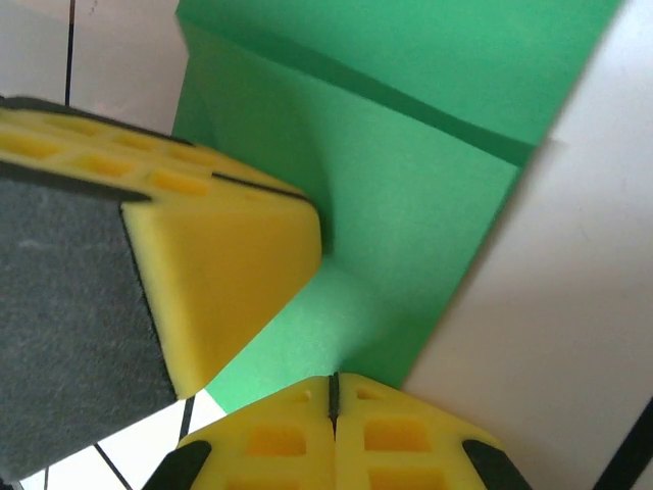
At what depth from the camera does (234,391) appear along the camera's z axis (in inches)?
4.60

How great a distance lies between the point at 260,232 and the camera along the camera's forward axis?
2.76 inches

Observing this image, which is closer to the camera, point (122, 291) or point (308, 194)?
point (122, 291)

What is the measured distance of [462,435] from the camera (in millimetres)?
65

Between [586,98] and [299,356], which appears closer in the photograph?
[586,98]

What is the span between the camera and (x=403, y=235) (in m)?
0.081

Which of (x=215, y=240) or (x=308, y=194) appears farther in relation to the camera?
(x=308, y=194)

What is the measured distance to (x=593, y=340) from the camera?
65 mm

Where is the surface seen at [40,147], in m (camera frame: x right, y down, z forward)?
(-0.048, -0.017, 0.066)

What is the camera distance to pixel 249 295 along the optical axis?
0.071 m

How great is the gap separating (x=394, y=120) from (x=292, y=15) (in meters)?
0.036

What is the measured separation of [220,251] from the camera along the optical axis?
64 mm

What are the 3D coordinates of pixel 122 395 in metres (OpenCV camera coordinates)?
(-0.033, 0.024, 0.065)

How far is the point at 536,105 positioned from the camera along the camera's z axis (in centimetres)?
6.5

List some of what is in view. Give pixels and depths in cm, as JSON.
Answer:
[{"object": "sheet", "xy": [408, 204], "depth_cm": 7.9}]

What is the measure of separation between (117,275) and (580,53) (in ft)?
0.251

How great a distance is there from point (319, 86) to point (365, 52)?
0.038 feet

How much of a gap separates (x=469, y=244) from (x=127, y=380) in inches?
2.47
